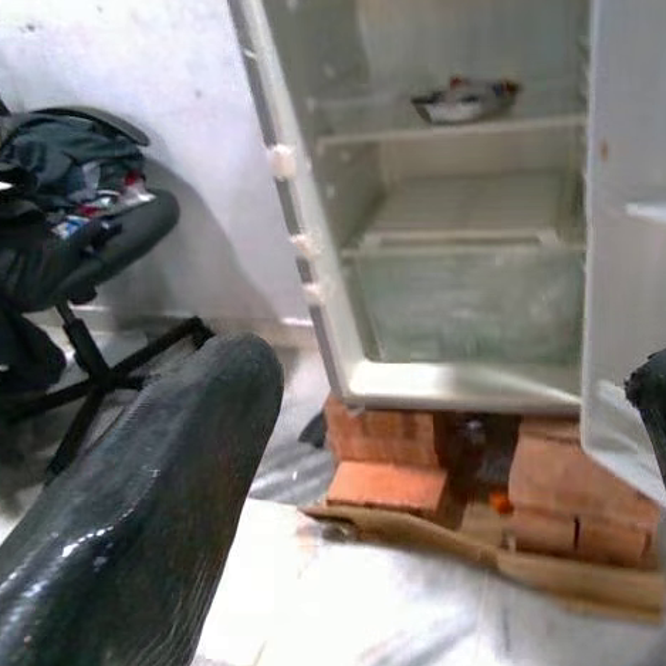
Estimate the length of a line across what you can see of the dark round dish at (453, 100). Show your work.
Real span: about 14.4 cm
Endpoints: (411, 100), (516, 100)
Span in pixels = 516 - 411 = 105 px
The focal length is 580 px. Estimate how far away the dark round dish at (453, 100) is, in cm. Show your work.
Distance from the camera = focal length * real span / span in pixels = 580 * 14.4 / 105 = 79.5 cm
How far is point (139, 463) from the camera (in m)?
0.063
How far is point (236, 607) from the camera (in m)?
0.931
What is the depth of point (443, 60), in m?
0.951
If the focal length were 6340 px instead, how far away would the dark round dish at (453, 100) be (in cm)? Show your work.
Distance from the camera = focal length * real span / span in pixels = 6340 * 14.4 / 105 = 869.5 cm
